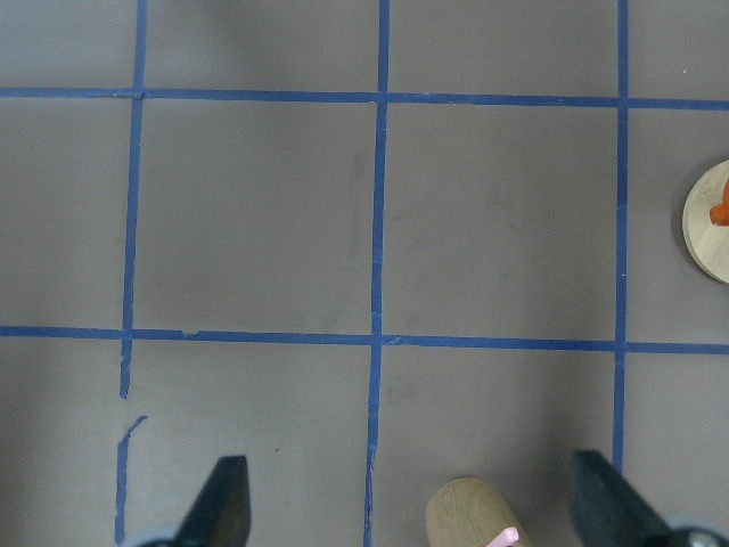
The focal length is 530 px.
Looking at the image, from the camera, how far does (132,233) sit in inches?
20.51

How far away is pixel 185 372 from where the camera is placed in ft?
1.70

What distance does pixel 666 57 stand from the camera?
0.52m

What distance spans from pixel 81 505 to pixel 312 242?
0.35 m

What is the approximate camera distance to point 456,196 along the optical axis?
51.7cm

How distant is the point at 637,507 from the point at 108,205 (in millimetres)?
530

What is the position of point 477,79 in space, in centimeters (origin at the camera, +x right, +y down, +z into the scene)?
(10.5, -18.8, 51.8)

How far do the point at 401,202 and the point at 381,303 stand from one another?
0.334 feet

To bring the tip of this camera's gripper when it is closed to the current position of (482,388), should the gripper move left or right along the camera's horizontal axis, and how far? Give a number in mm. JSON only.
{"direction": "right", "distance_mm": 98}

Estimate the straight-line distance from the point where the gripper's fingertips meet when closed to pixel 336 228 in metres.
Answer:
0.38

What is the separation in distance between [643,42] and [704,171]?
140mm

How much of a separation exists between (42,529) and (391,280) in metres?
0.42

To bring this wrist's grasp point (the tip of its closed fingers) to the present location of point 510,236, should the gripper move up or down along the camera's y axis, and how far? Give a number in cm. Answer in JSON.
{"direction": "up", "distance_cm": 9.3}

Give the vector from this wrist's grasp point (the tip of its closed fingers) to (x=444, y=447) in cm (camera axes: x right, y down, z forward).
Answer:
(6.1, 11.3, 35.4)

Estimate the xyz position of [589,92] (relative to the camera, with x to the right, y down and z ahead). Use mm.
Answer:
(215, -174, 517)

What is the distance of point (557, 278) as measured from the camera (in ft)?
1.69

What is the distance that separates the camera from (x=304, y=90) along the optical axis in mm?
520

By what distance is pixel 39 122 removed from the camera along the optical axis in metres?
0.52

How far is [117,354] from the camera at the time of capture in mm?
519

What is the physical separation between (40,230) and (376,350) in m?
0.35

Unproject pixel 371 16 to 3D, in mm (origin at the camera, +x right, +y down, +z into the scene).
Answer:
(1, -251, 520)

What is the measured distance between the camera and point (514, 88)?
51.8 cm
